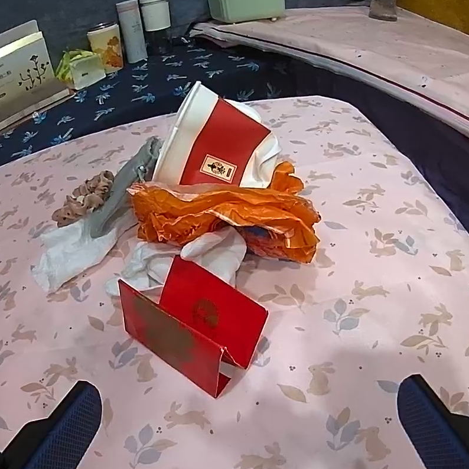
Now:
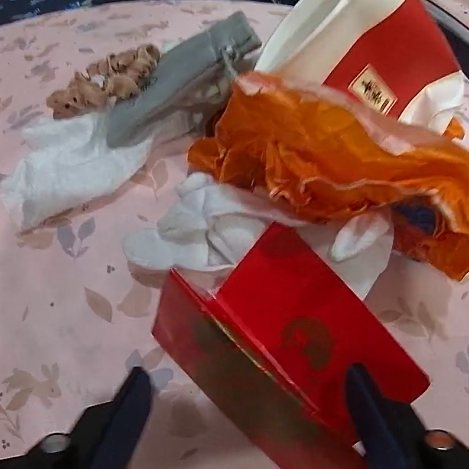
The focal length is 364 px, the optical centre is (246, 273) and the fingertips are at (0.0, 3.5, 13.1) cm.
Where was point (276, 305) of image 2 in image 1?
[185, 299]
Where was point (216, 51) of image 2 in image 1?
[135, 170]
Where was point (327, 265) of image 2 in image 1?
[206, 270]
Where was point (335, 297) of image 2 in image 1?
[214, 286]
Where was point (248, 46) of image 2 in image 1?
[152, 163]
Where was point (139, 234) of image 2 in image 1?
[112, 280]
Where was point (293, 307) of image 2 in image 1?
[193, 297]
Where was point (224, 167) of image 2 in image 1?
[147, 234]
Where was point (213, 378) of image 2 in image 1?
[159, 345]
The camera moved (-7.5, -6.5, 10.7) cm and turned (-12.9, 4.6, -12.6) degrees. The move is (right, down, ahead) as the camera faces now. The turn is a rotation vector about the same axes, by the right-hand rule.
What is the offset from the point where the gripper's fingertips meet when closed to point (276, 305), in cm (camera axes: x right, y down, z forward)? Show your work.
Match in image 1: (185, 299)
Lens distortion: small
With the camera's turn undone = (185, 299) rotated by (12.9, -4.6, 12.6) degrees = (158, 199)
Parallax in x = 158 - 276 = -118 px
Pixels from centre = 158 - 246 = -88 px
Depth = (focal length * move right - pixels from centre * move ahead) / parallax = (364 * (-7.5) - (-88) * 10.7) / (-118) = (-2730 - (-941.6)) / (-118) = -1788.4 / (-118) = 15.2 cm
Right of the camera = (x - centre x) * depth / focal length = (276 - 246) * 15.2 / 364 = 1.3 cm
Down from the camera = (y - centre y) * depth / focal length = (305 - 273) * 15.2 / 364 = 1.3 cm
From the fingertips = (right, down, depth) - fingertips = (1.3, 1.3, 15.2) - (0.0, 3.5, 13.1) = (1.3, -2.2, 2.1) cm
Between the fingers? no
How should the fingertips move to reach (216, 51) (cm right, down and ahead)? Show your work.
Match in image 1: (135, 170)
Lens distortion: large, but it mostly cancels out here
With the camera's turn undone = (135, 170) rotated by (12.9, -4.6, 12.6) degrees = (127, 40)
Parallax in x = 127 - 216 = -89 px
Pixels from centre = 127 - 246 = -119 px
Depth = (focal length * move right - pixels from centre * move ahead) / parallax = (364 * (-7.5) - (-119) * 10.7) / (-89) = (-2730 - (-1273.3)) / (-89) = -1456.7 / (-89) = 16.4 cm
Right of the camera ≈ -1.6 cm
Down from the camera ≈ -11.6 cm
From the fingertips = (right, down, depth) - fingertips = (-1.6, -11.6, 16.4) - (0.0, 3.5, 13.1) = (-1.6, -15.1, 3.3) cm
Between the fingers? no
